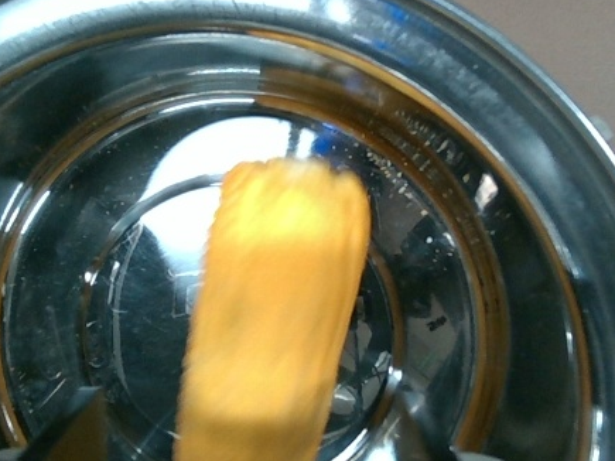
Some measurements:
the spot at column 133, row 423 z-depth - 0.23 m.
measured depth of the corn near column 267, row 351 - 0.16 m.
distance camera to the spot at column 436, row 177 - 0.18 m.
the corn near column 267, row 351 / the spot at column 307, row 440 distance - 0.03 m.
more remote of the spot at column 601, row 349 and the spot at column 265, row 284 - The spot at column 265, row 284.
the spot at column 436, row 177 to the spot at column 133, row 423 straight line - 0.16 m.
